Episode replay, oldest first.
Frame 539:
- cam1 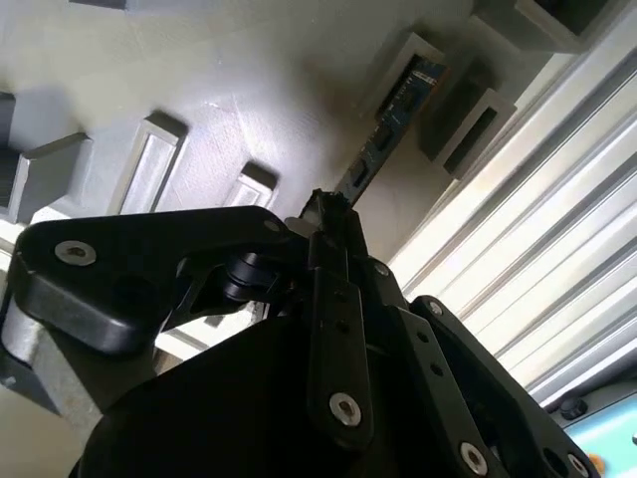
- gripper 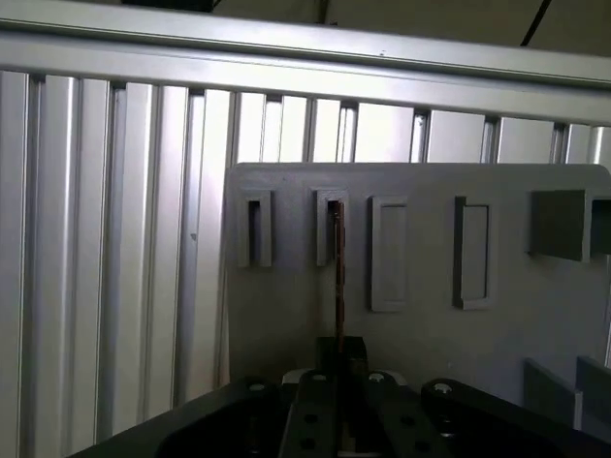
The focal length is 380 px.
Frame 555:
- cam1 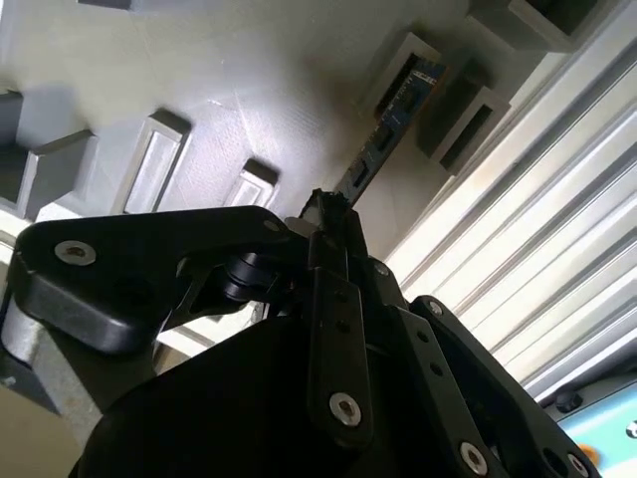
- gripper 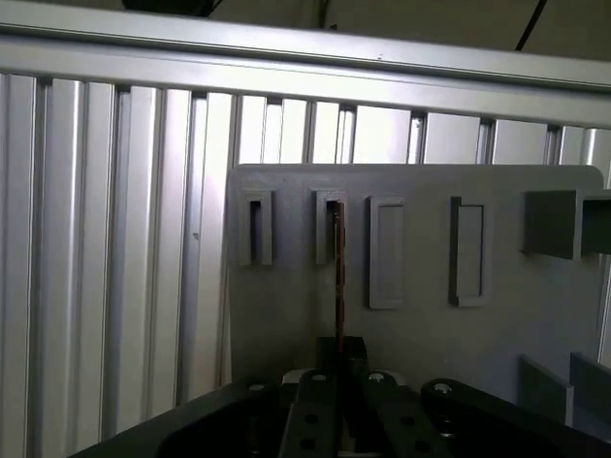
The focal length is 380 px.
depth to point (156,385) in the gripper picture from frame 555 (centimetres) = 21.1
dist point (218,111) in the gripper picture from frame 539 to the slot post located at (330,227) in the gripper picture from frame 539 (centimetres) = 8.3
